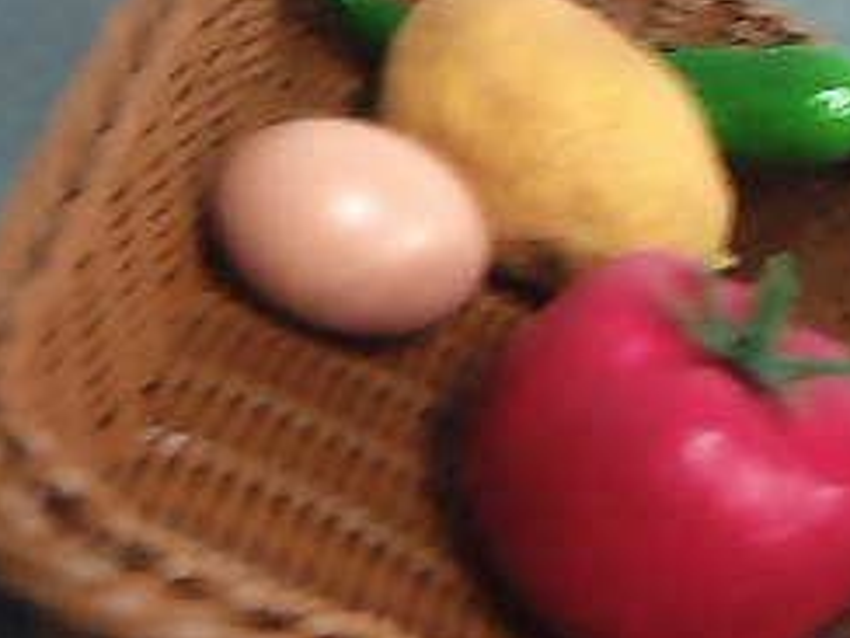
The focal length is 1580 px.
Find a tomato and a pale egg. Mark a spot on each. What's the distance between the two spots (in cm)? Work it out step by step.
Tomato: at (691, 472), depth ≈ 26.6 cm
Pale egg: at (353, 221), depth ≈ 31.8 cm
Difference in the image plane ≈ 7.7 cm
Depth difference = 31.8 - 26.6 = 5.2 cm
Distance = sqrt(difference in the image plane^2 + depth difference^2) = sqrt(7.7^2 + 5.2^2) = 9.3 cm
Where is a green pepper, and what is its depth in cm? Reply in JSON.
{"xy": [778, 99], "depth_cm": 41.3}
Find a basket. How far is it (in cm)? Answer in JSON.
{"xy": [102, 434], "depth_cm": 28.2}
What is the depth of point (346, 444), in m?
0.321
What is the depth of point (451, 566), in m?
0.312
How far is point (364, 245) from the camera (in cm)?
31.9
